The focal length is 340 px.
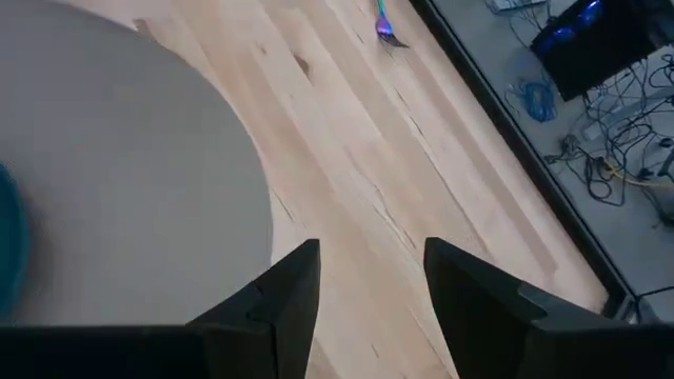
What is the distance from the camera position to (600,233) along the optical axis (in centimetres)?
187.8

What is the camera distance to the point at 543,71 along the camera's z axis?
7.366ft

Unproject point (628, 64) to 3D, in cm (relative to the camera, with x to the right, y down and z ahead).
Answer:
(167.3, -73.2, 195.3)

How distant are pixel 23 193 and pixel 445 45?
0.489 m

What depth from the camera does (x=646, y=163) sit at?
2.327 m

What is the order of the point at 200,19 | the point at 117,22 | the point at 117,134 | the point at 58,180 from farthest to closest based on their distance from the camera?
the point at 200,19
the point at 117,22
the point at 117,134
the point at 58,180

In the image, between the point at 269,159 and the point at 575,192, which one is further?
the point at 575,192

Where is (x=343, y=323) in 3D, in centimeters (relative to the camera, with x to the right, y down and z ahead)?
(0.4, 11.2, 28.9)

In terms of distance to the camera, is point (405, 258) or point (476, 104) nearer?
point (405, 258)

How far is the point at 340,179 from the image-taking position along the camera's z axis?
33.8 cm

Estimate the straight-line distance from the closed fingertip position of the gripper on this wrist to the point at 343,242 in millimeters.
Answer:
209

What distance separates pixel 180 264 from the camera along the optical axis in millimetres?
255

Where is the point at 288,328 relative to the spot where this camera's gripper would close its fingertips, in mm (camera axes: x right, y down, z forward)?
(-20, 8, -45)

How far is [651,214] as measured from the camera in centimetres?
214.5

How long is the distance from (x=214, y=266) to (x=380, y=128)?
227 millimetres

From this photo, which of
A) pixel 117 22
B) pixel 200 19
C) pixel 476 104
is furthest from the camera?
pixel 476 104

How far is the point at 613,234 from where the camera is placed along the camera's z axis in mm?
1915

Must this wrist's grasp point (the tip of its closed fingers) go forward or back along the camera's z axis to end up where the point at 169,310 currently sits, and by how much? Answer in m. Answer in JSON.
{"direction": "forward", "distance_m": 0.132}

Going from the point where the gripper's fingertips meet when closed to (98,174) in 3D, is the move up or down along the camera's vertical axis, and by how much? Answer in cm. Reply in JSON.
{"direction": "up", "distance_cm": 3.1}

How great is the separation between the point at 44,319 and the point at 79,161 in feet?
0.361

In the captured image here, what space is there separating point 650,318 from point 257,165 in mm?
509

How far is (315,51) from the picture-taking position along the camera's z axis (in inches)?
15.13

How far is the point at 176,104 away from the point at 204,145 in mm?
45

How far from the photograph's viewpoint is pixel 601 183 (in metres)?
2.043

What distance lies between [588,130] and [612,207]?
53.7 centimetres

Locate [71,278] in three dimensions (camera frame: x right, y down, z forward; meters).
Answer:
(-0.179, 0.058, 0.225)

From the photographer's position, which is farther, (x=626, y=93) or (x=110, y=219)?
(x=626, y=93)
